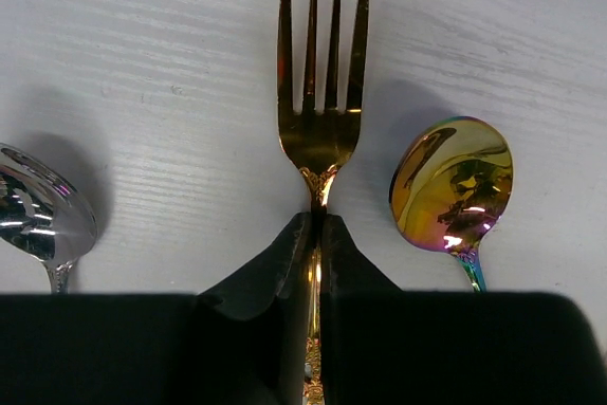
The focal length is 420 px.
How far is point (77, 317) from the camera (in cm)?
3.2
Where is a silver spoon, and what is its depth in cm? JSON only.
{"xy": [48, 221], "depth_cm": 12.0}
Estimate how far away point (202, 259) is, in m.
0.151
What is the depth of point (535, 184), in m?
0.151
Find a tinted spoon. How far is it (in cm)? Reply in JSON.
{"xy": [452, 180], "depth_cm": 11.6}
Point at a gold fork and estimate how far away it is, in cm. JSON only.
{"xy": [318, 140], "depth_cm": 13.1}
